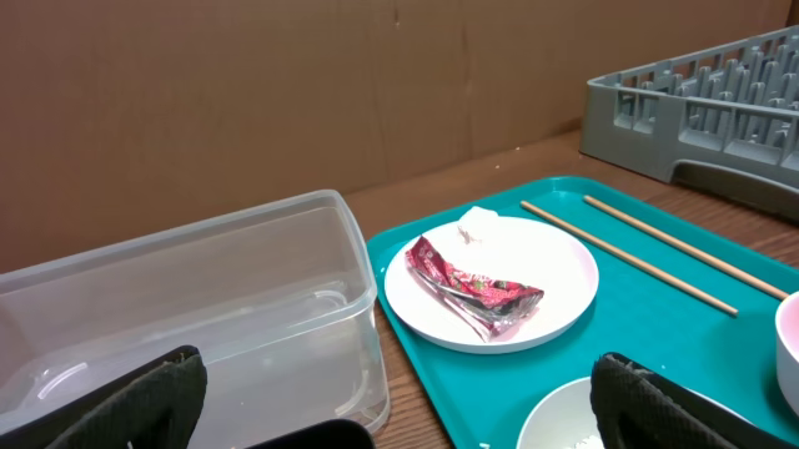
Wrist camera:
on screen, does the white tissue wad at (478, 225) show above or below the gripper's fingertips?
The white tissue wad at (478, 225) appears above the gripper's fingertips in the image.

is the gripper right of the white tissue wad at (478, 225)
nope

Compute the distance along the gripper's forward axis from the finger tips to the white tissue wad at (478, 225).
286mm along the approach axis.

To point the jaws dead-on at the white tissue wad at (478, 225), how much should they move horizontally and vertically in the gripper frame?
Go 76mm to the right and 102mm down.

